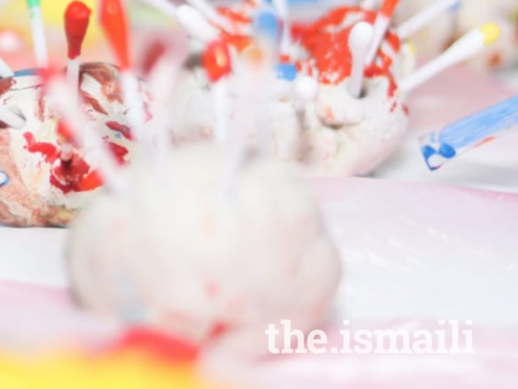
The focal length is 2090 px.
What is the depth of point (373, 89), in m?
0.590
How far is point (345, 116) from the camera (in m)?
0.584
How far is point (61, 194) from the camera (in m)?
0.557
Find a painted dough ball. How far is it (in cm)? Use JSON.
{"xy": [208, 249], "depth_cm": 47.6}
